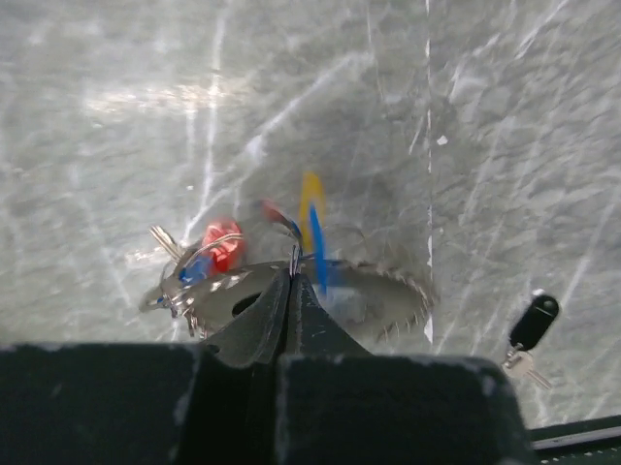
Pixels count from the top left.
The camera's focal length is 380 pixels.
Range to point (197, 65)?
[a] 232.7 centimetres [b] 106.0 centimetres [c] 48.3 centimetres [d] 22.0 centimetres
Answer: [d] 22.0 centimetres
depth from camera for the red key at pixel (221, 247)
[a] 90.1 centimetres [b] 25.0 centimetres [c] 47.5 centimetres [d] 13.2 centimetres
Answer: [b] 25.0 centimetres
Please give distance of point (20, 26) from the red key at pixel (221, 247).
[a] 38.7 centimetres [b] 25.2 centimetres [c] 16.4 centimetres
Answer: [c] 16.4 centimetres
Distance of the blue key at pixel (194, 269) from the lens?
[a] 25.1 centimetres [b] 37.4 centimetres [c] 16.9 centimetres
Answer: [a] 25.1 centimetres
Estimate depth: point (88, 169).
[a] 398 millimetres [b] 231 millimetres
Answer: [b] 231 millimetres
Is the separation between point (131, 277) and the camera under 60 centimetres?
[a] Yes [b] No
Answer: [a] Yes
